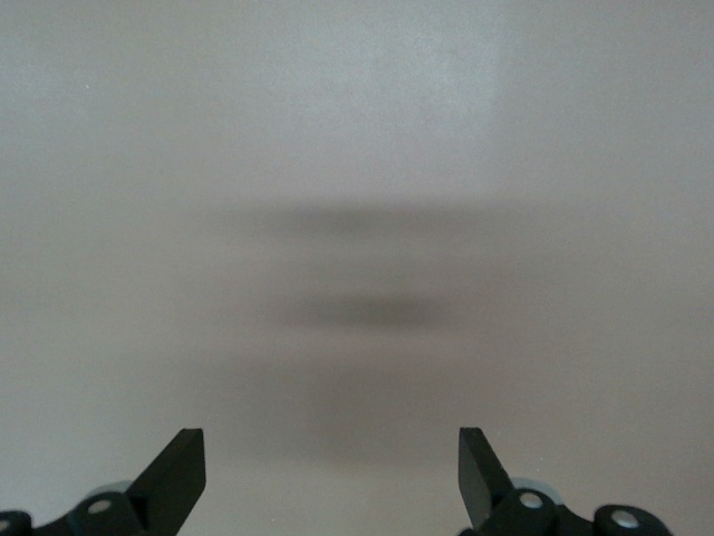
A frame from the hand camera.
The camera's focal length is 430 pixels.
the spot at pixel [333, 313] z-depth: 459 mm
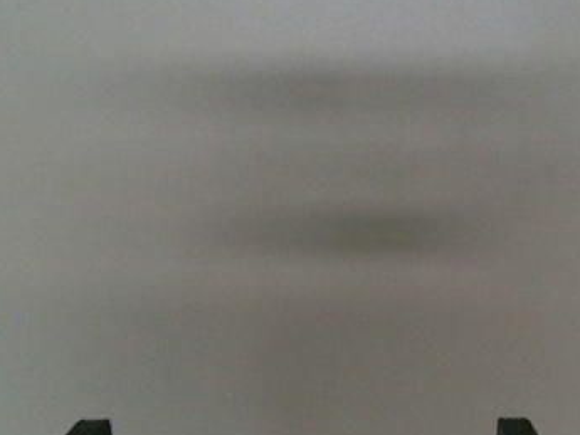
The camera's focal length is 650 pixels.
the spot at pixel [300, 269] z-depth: 468 mm
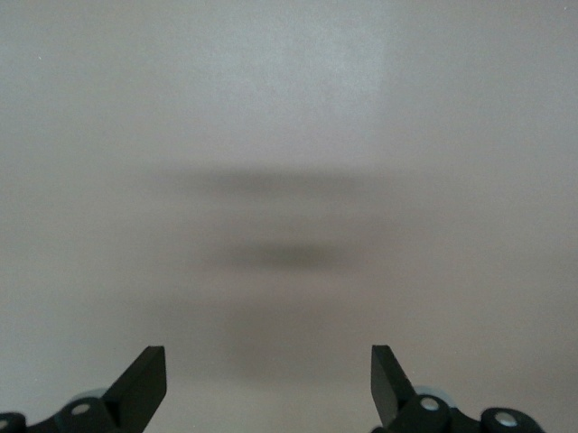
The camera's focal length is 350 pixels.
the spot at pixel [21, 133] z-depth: 410 mm
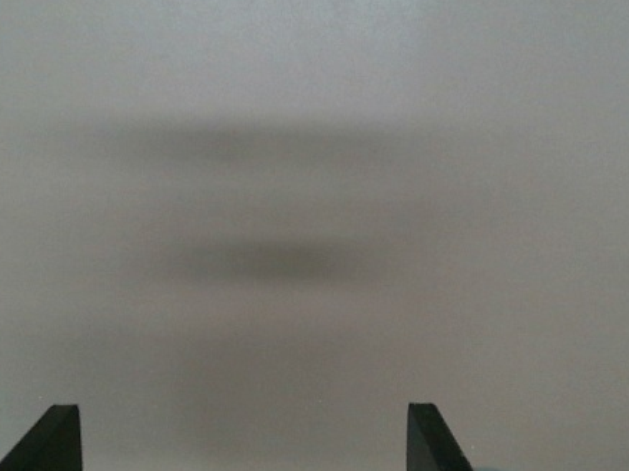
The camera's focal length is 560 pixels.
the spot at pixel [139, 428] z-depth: 498 mm
